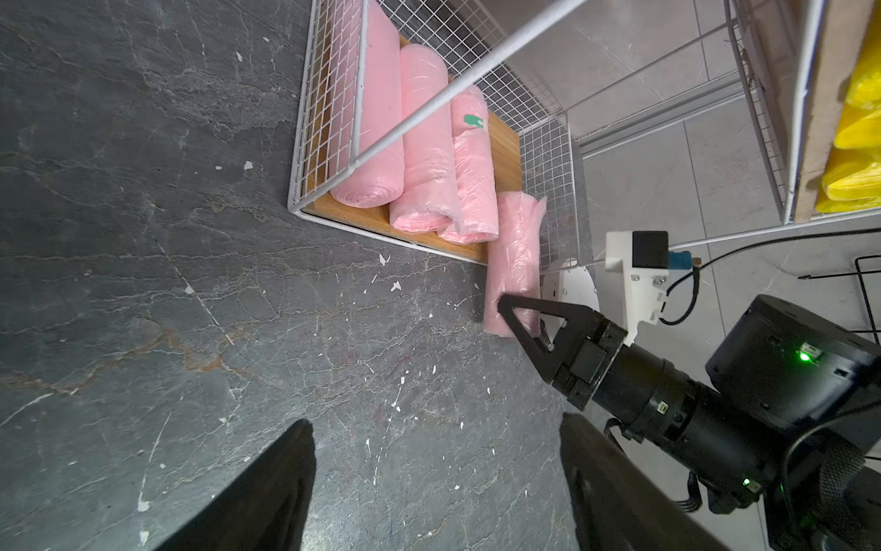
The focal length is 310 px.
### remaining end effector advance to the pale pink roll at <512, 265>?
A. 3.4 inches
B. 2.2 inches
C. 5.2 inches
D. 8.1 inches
D. 8.1 inches

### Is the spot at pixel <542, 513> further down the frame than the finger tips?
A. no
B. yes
B. yes

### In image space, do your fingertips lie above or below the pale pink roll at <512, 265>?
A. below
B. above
A. below

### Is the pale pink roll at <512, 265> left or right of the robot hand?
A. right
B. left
A. right

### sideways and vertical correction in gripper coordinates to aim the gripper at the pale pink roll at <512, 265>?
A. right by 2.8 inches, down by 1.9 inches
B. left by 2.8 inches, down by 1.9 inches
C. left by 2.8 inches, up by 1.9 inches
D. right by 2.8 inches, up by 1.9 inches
A. right by 2.8 inches, down by 1.9 inches

